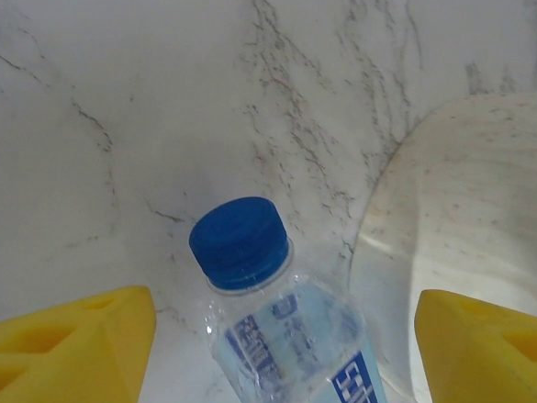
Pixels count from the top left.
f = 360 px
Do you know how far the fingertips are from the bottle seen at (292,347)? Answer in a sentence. From the fingertips, the distance to the bottle seen at (292,347) comes to 0.046 m.
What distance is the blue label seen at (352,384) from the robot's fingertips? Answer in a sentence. The gap between the jaw tips and the blue label seen at (352,384) is about 0.068 m.
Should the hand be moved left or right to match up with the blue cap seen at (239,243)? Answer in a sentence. The blue cap seen at (239,243) lies to the gripper's left.
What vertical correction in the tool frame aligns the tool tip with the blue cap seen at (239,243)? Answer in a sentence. In the wrist camera image, the vertical offset of the blue cap seen at (239,243) from the gripper's pointing line is 0.001 m up.
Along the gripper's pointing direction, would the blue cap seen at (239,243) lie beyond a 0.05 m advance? No.
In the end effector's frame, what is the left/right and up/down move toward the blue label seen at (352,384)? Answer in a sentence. To line the gripper up with the blue label seen at (352,384) in its own frame, it should move 0.027 m right and 0.060 m down.
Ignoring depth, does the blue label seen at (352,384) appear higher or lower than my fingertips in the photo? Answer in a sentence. The blue label seen at (352,384) is lower in the photo.
